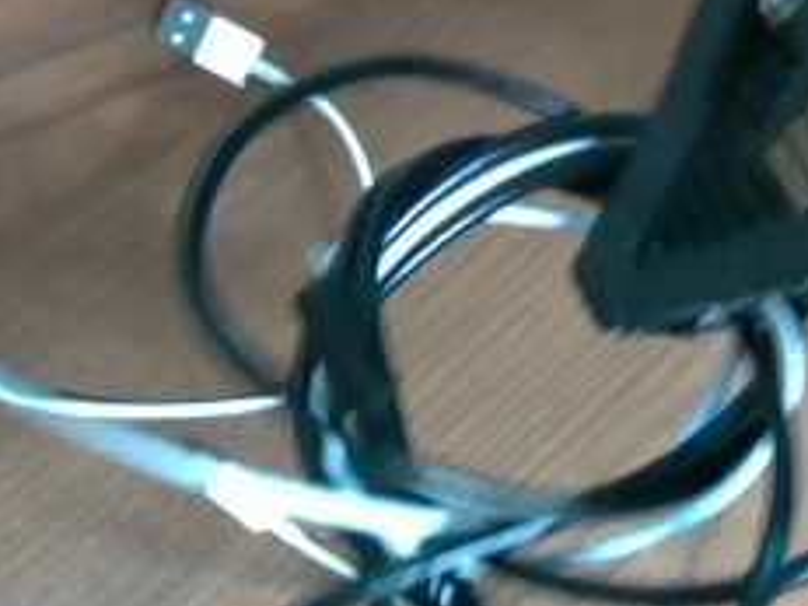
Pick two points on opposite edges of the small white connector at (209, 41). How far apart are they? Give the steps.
Physical size ≈ 2.8 cm
Edge pixels: (162, 16), (258, 67)
Size in the image = √((258 - 162)² + (67 - 16)²) = 109 px
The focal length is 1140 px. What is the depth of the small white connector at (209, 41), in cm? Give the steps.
Distance = focal length × physical size / size in the image = 1140 × 2.8 / 109 = 29.3 cm
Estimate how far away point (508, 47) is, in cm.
35.1
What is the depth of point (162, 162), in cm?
29.5
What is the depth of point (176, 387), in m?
0.287
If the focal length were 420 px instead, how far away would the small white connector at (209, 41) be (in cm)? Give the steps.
Distance = focal length × physical size / size in the image = 420 × 2.8 / 109 = 10.8 cm
